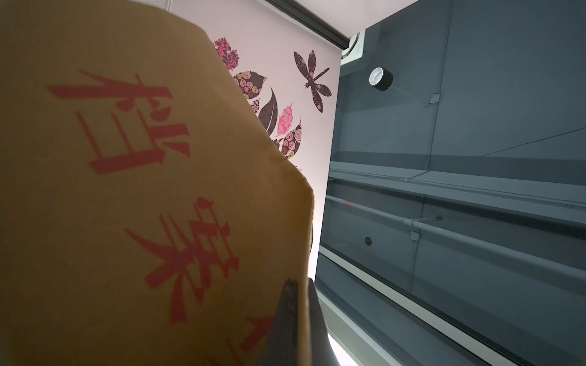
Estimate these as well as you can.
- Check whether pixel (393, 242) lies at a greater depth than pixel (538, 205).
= Yes.
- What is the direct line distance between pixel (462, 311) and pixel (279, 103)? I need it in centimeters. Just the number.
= 261
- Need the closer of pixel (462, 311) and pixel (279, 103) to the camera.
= pixel (279, 103)
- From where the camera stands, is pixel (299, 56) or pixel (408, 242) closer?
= pixel (299, 56)
